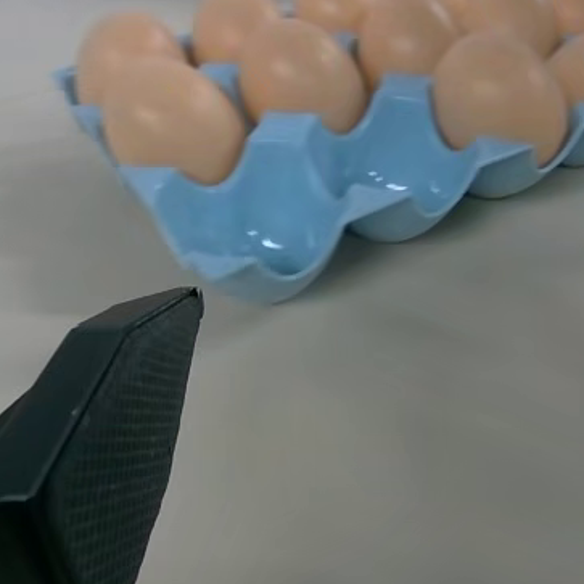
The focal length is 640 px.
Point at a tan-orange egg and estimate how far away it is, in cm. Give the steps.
Pixel: (168, 116)
Opposite edges: (104, 101), (245, 135)
Size in pixels = √((245 - 104)² + (135 - 101)²) = 145 px
True size ≈ 4.3 cm
Distance = focal length × true size / size in pixels = 640 × 4.3 / 145 = 19.0 cm
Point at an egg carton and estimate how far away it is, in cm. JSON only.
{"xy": [261, 230], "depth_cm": 19.1}
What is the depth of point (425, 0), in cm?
23.2
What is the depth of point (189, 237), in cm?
17.5
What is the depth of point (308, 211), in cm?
18.7
